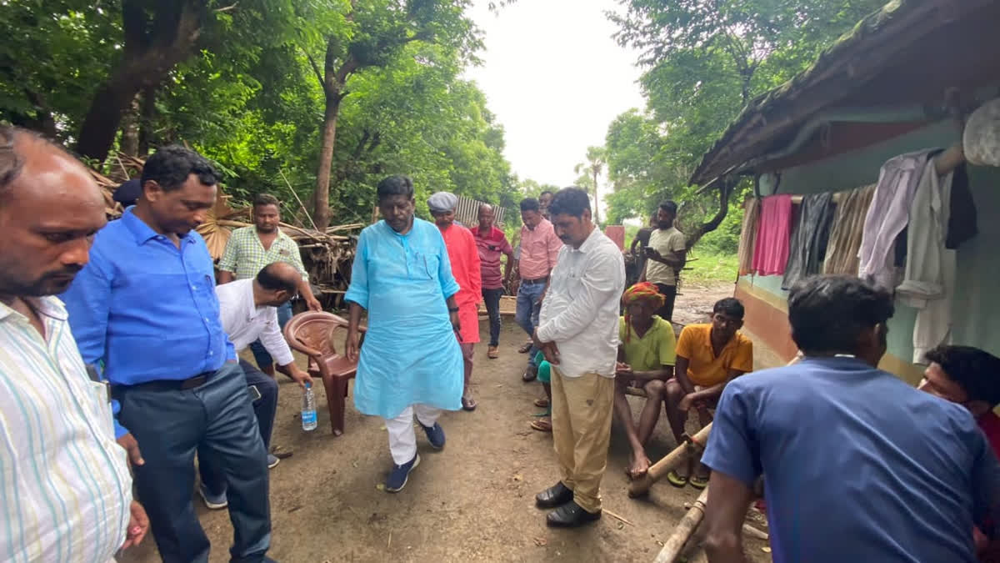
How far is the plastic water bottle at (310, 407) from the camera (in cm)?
352.9
